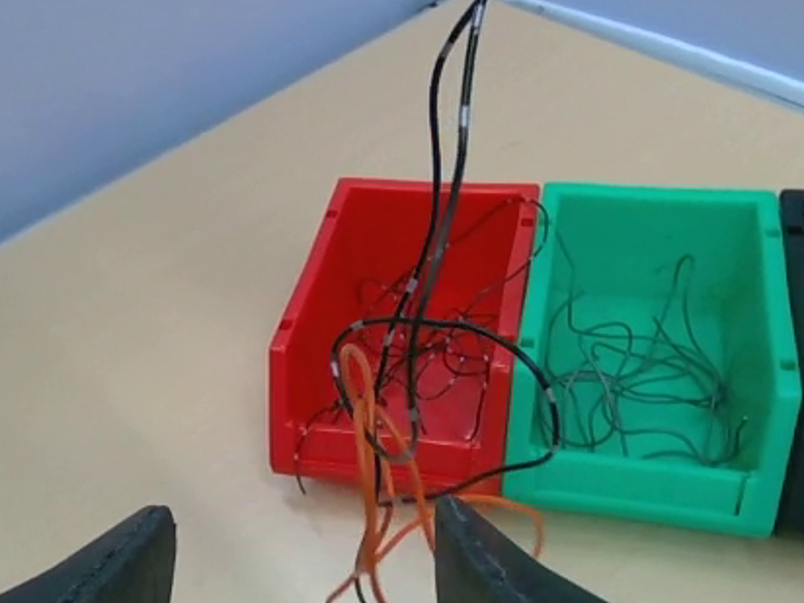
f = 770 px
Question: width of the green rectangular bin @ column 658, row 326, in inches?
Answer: The true width of the green rectangular bin @ column 658, row 326 is 4.6 in.

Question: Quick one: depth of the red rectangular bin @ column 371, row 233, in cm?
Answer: From where the picture was taken, the red rectangular bin @ column 371, row 233 is about 47.9 cm away.

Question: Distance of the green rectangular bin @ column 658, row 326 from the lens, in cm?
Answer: The green rectangular bin @ column 658, row 326 appears at a camera distance of 44.6 cm.

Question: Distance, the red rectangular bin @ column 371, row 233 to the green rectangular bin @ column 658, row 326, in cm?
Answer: The direct distance between the red rectangular bin @ column 371, row 233 and the green rectangular bin @ column 658, row 326 works out to 17.9 cm.

